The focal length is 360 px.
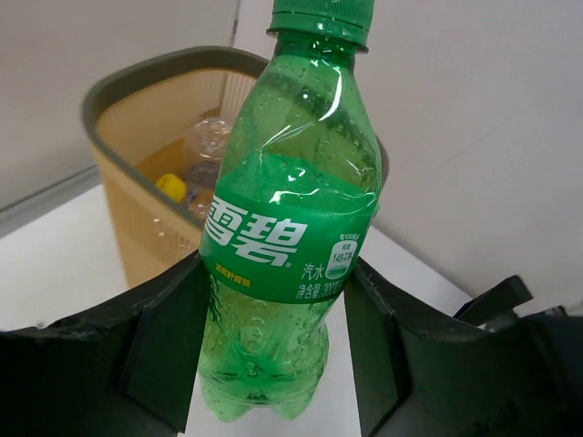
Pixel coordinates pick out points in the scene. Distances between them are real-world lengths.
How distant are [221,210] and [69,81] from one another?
0.51 metres

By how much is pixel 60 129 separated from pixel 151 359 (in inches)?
22.48

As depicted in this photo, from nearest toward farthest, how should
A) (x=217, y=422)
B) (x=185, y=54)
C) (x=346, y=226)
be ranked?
(x=346, y=226) < (x=185, y=54) < (x=217, y=422)

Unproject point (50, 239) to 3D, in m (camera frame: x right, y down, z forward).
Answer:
(-0.355, 0.027, 0.522)

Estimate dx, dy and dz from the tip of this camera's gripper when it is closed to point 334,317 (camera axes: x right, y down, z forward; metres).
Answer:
(0.078, 0.142, 0.444)

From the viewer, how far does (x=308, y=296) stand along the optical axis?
0.12m

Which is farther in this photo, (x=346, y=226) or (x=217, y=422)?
(x=217, y=422)

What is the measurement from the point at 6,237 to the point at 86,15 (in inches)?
12.77

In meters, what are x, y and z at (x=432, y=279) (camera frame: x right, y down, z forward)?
(0.283, 0.115, 0.718)

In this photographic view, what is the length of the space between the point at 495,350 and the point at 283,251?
0.07 metres

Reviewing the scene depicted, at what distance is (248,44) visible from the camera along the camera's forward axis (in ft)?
2.31

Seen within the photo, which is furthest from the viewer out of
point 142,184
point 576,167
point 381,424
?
point 576,167

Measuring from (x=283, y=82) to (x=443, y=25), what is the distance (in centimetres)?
51.3

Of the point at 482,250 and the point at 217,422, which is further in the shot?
the point at 482,250

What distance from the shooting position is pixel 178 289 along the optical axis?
104mm

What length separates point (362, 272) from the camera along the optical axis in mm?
119

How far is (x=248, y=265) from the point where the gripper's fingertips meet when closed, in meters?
0.04

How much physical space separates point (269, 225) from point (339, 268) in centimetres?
3.0

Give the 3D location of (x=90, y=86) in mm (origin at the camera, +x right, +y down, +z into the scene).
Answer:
(-297, -201, 524)

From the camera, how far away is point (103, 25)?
1.570 feet

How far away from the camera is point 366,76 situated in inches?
23.80

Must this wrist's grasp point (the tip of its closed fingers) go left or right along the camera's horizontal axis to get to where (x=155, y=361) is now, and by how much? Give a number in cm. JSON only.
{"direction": "left", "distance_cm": 2.8}

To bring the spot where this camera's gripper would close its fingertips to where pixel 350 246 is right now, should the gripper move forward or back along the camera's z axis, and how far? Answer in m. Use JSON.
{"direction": "back", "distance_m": 0.032}

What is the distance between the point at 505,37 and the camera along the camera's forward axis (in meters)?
0.47

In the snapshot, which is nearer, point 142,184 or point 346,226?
point 346,226

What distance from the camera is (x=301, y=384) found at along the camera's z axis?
15.1 cm

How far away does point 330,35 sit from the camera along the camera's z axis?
3.93 inches
